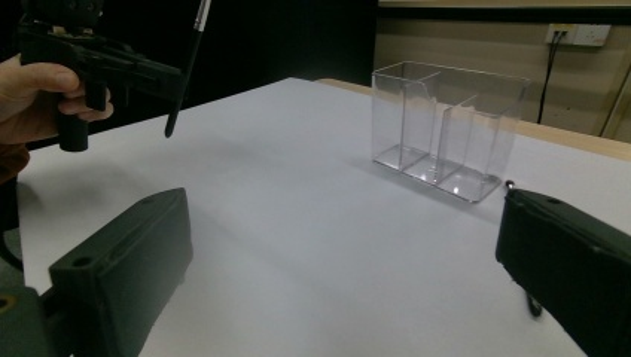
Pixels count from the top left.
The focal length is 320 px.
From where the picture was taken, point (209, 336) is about 20 centimetres away.
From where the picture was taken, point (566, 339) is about 18 centimetres away.
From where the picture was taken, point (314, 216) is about 29 centimetres away.
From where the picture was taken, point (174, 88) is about 27 centimetres away.
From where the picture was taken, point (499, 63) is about 135 centimetres away.
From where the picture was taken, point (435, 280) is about 22 centimetres away.
